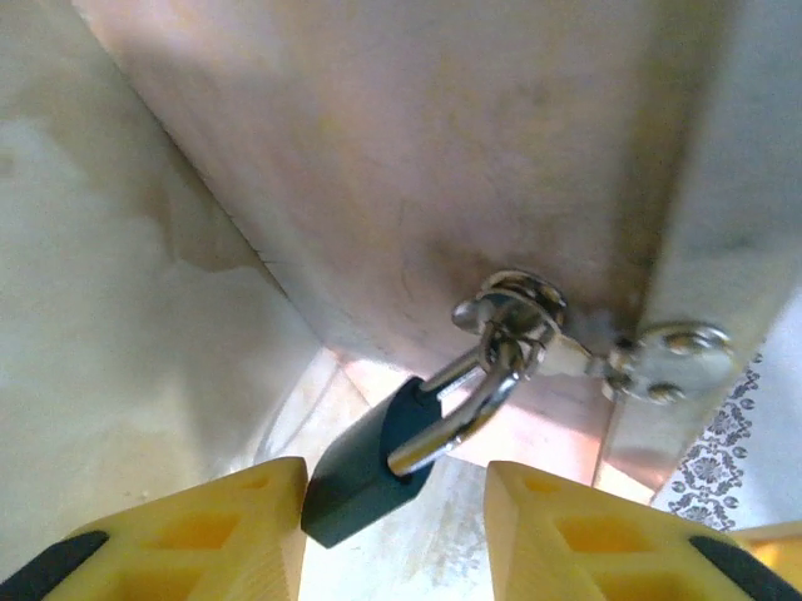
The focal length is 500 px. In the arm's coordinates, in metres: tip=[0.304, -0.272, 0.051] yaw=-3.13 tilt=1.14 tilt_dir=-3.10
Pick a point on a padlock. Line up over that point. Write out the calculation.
Padlock: pixel (356, 473)
Where the gripper would land: (245, 431)
Gap right in the picture ~ -0.010 m (measured in the arm's xy plane; from this camera angle, the point appears right of the landing spot)
Gap up in the picture ~ 0.011 m (measured in the arm's xy plane; from this camera angle, the point appears below the landing spot)
Picture right, in the arm's axes = (cos(yaw), sin(yaw)) = (cos(-3.13), sin(-3.13)) = (-1.000, -0.012)
Picture up, in the arm's axes = (-sin(yaw), cos(yaw)) = (0.012, -1.000)
Move = gap right * picture right + gap up * picture up = -0.010 * (-1.000, -0.012) + 0.011 * (0.012, -1.000) = (0.010, -0.011) m
Target = tip + move = (0.304, -0.272) + (0.010, -0.011) = (0.314, -0.283) m
Length of the move = sqrt(0.010**2 + (-0.011)**2) = 0.015 m
Already lined up (within 0.02 m)? 0.015 < 0.02, so yes
